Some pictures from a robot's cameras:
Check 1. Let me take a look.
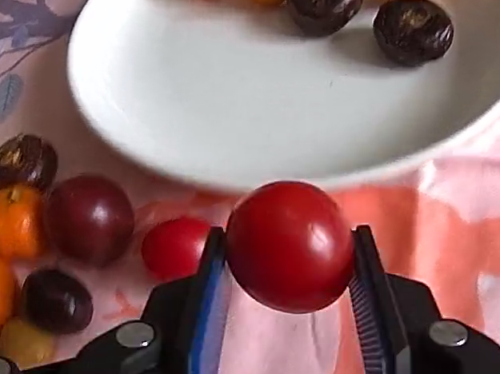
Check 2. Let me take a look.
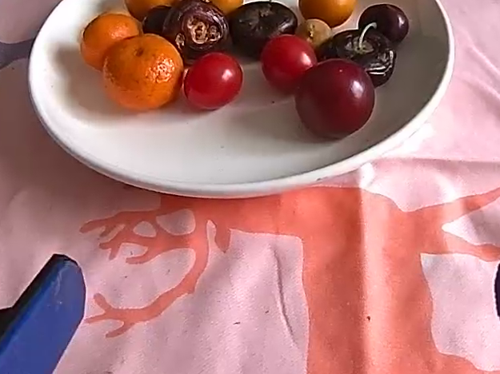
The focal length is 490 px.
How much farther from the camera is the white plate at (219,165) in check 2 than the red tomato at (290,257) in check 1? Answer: 14.2 centimetres
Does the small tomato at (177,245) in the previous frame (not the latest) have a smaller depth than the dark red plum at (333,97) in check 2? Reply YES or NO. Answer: YES
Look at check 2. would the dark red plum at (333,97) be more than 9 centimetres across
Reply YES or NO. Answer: NO
